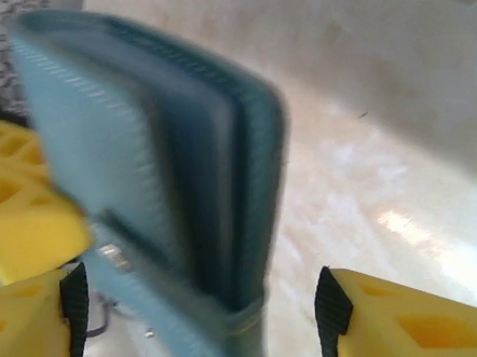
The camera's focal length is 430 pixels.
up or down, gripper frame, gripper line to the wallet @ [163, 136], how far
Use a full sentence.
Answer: In the end effector frame, the vertical misalignment between the approach axis and the wallet @ [163, 136] is 3.4 cm up.
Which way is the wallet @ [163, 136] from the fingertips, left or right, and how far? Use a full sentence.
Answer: The side offset from the fingertips to the wallet @ [163, 136] works out to 0.8 cm left.
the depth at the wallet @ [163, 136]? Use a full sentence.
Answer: Looking through the camera, the wallet @ [163, 136] is about 8.6 cm away.
